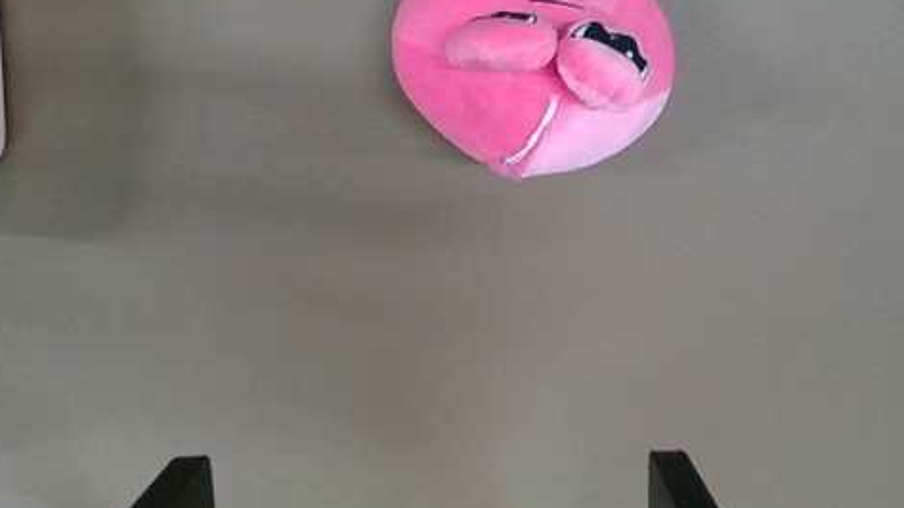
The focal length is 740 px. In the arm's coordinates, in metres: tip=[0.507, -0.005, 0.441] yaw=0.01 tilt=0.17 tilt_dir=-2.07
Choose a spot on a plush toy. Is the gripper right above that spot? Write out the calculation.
Plush toy: pixel (534, 52)
Going straight down, the gripper lands at: (500, 158)
Offset right in the image ≈ 0.022 m
Offset up in the image ≈ 0.072 m
Image right, in the arm's axes = (cos(yaw), sin(yaw)) = (cos(0.01), sin(0.01)) = (1.000, 0.010)
Image up, in the arm's axes = (-sin(yaw), cos(yaw)) = (-0.010, 1.000)
Move = offset right × image right + offset up × image up = 0.022 × (1.000, 0.010) + 0.072 × (-0.010, 1.000) = (0.021, 0.072) m
Goal = tip + move = (0.507, -0.005) + (0.021, 0.072) = (0.528, 0.067) m
Length of the move = √(0.021² + 0.072²) = 0.075 m
Lined up (within 0.02 m)? 0.075 ≥ 0.02, so no
